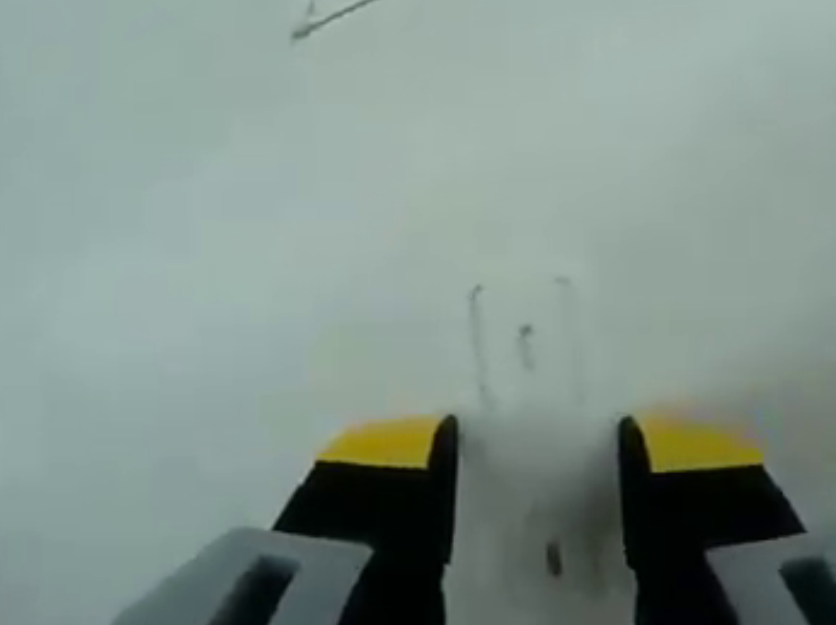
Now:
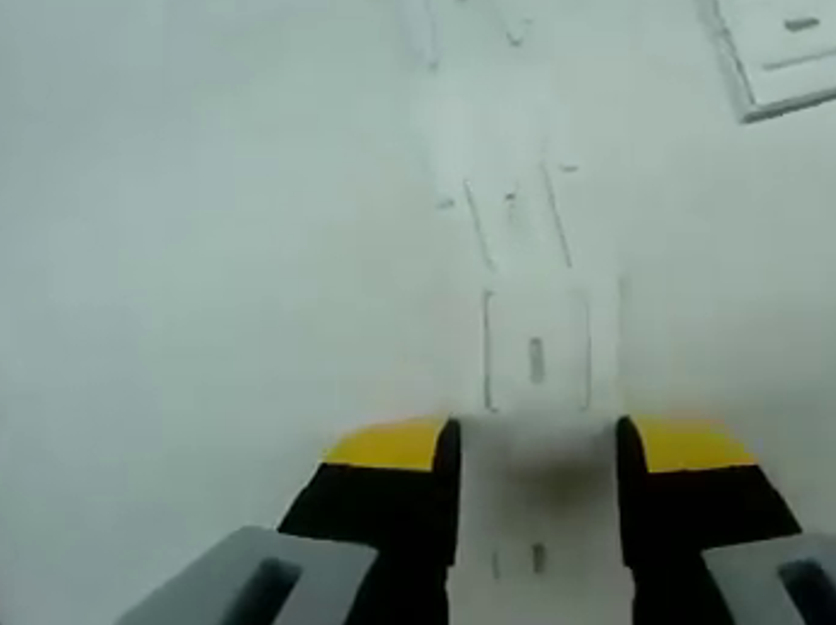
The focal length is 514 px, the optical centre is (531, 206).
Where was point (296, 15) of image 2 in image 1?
out of view
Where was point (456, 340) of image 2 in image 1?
[291, 41]
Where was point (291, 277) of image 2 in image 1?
[182, 46]
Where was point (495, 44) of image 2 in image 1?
out of view
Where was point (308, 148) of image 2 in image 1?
out of view
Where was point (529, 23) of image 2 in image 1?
out of view
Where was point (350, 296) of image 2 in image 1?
[220, 41]
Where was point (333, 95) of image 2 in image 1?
out of view
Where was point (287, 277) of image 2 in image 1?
[179, 48]
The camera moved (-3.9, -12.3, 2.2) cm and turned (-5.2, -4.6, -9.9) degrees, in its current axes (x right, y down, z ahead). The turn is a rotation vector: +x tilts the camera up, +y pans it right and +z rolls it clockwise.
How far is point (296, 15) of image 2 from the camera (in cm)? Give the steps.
Match in image 1: out of view, so can't triangulate
Depth ~ 15.3 cm
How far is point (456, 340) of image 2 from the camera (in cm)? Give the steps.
Match in image 1: (291, 41)
Lens distortion: too large to triangulate
Depth ~ 13.8 cm
